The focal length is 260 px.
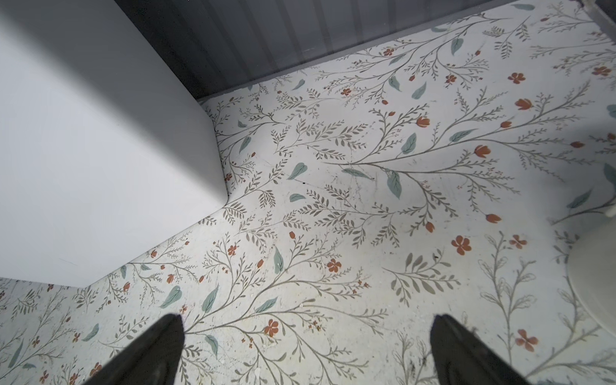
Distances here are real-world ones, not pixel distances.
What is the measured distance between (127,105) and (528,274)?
15.19 inches

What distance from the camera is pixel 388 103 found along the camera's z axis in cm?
35.4

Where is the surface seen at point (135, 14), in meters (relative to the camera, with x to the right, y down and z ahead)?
(-0.289, -0.279, 0.415)

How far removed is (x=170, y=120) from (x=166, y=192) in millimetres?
82

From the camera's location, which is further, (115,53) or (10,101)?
(115,53)

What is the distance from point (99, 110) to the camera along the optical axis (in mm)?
211

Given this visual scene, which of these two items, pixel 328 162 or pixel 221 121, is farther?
pixel 221 121

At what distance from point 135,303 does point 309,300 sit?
249 millimetres

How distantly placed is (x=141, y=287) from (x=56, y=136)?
226 millimetres

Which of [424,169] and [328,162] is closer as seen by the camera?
[424,169]

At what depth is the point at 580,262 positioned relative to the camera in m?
0.199

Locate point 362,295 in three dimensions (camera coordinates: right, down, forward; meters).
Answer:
(0.054, 0.096, 0.260)

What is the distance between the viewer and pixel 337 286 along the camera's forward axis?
0.273 meters

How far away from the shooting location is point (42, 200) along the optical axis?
25.1 cm

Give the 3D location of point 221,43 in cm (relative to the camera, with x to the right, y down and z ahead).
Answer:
(-15.9, -25.8, 45.9)

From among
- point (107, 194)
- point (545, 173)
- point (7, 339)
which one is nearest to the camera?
point (545, 173)

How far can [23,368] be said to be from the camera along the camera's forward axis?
1.206 ft

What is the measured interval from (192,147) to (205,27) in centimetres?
23.8

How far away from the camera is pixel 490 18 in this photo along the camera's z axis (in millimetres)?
358

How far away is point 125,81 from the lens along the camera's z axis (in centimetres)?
25.0

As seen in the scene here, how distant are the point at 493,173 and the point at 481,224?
56 millimetres

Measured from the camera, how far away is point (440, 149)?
0.298 m

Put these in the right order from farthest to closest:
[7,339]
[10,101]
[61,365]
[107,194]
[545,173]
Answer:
[7,339] → [61,365] → [107,194] → [545,173] → [10,101]
